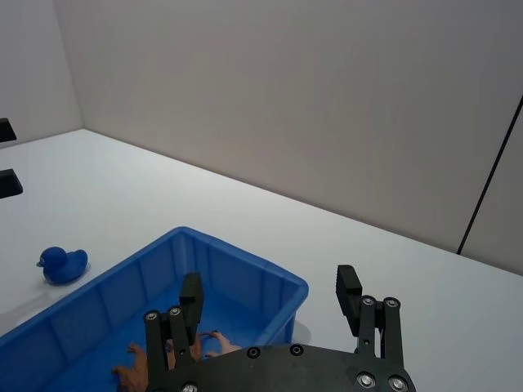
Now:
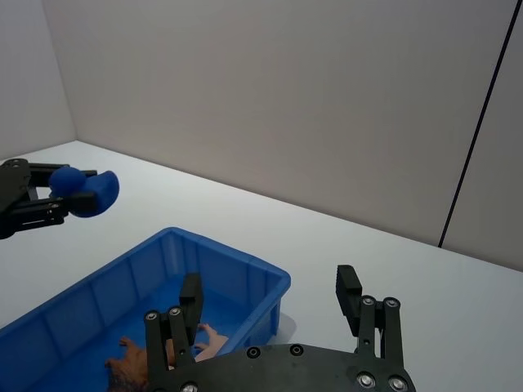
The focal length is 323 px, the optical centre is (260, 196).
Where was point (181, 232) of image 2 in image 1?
[193, 232]
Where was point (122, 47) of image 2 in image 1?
[132, 35]
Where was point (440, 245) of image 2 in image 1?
[458, 252]
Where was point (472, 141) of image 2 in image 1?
[502, 146]
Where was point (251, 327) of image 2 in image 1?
[269, 342]
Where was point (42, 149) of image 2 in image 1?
[48, 137]
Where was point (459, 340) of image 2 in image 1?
[484, 357]
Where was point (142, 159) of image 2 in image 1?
[150, 151]
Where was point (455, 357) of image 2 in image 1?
[480, 376]
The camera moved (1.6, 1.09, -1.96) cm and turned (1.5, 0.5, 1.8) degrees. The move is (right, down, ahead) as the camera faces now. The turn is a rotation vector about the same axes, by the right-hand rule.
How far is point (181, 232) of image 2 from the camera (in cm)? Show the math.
Same point in image 1: (193, 232)
Lens distortion: small
Corrected for the turn = (193, 232) rotated by (-1.5, -0.5, -1.8) degrees = (191, 243)
Parallax in y = 243 − 232 = 11 px
Pixels from centre = 243 − 196 = 47 px
Depth = (focal length × move down − pixels from centre × move ahead) ÷ parallax = (323 × 1.09 − 47 × (-1.96)) ÷ 11 = (352.07 − (-92.12)) ÷ 11 = 444.19 ÷ 11 = 40.4 cm
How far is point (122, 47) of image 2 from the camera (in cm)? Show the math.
Same point in image 1: (132, 35)
Lens distortion: small
Corrected for the turn = (132, 35) rotated by (-1.5, -0.5, -1.8) degrees = (126, 49)
Parallax in x = 126 − 122 = 4 px, too small to triangulate
Depth ≈ 69.5 cm
